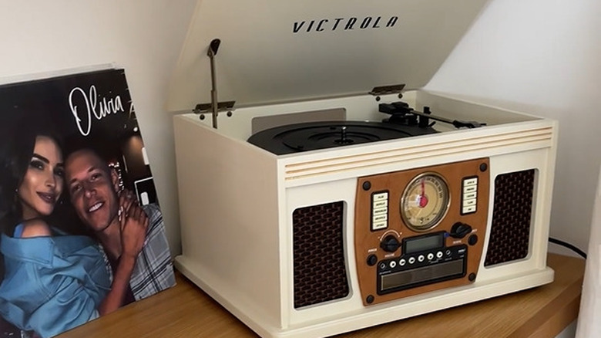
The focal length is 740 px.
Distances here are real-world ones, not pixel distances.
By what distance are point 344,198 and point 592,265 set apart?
431mm

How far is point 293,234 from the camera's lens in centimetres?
106

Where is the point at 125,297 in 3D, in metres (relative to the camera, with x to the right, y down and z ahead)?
(-0.29, 0.21, 1.22)

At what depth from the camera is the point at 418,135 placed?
1257mm

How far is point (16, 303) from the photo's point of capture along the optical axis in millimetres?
1100

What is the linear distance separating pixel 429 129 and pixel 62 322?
0.70 metres

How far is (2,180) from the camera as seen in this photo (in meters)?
1.08

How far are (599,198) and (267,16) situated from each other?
609 millimetres

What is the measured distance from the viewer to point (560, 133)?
146 centimetres

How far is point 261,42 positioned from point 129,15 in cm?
24

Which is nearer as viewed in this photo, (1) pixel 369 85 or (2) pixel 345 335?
(2) pixel 345 335

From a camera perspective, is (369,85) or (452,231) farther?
(369,85)

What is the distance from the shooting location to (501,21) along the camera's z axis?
4.91ft

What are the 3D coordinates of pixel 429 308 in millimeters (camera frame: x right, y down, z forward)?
(203, 218, 1161)

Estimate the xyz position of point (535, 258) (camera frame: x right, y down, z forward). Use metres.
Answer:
(0.40, 0.15, 1.27)

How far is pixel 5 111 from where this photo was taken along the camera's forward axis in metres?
1.08

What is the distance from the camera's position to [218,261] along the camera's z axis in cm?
124

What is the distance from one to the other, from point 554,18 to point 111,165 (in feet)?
2.86

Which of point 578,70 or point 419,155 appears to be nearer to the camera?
point 419,155

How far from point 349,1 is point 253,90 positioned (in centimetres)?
24

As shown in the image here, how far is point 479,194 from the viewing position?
46.7 inches
